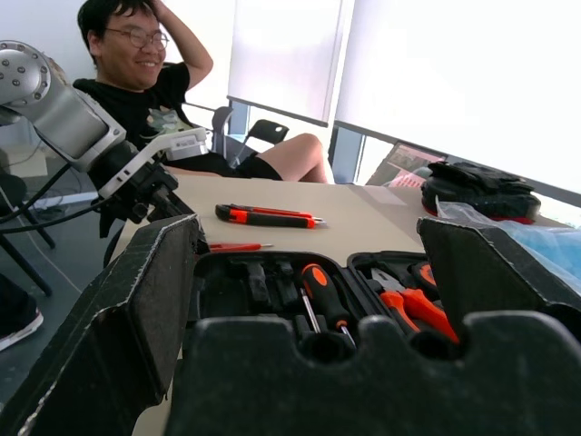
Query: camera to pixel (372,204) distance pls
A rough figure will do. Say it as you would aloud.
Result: sixty-four centimetres
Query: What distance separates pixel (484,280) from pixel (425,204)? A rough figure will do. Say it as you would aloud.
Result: sixty-one centimetres
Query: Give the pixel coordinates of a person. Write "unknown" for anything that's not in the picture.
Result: (155,82)
